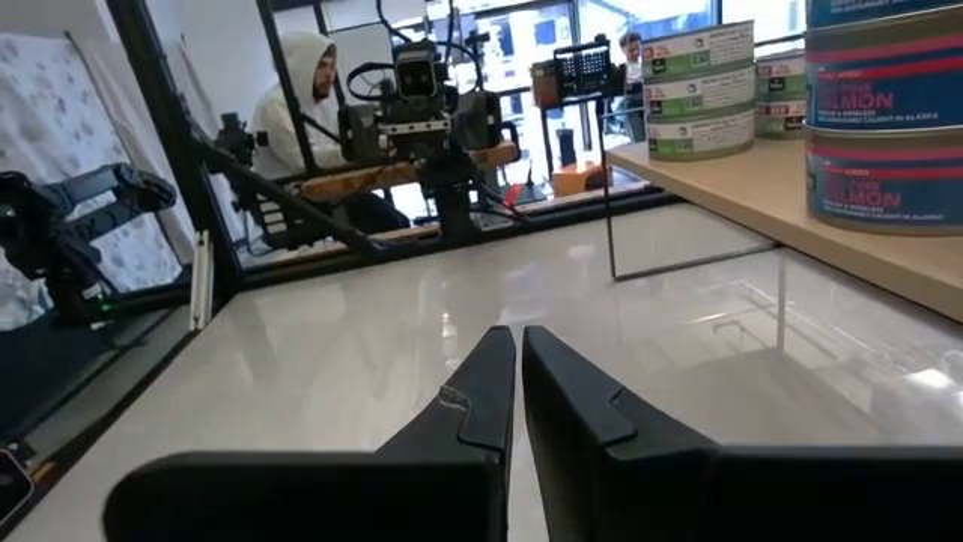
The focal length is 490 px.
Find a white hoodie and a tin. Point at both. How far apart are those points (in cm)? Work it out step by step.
White hoodie: at (279, 163), depth ≈ 228.8 cm
Tin: at (884, 175), depth ≈ 19.8 cm
Offset across the image ≈ 119.5 cm
Depth offset = 228.8 - 19.8 = 209.0 cm
Distance = √(offset across the image² + depth offset²) = √(119.5² + 209.0²) = 240.8 cm
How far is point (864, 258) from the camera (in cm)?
19.1
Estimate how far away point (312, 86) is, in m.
2.219
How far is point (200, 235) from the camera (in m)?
0.717
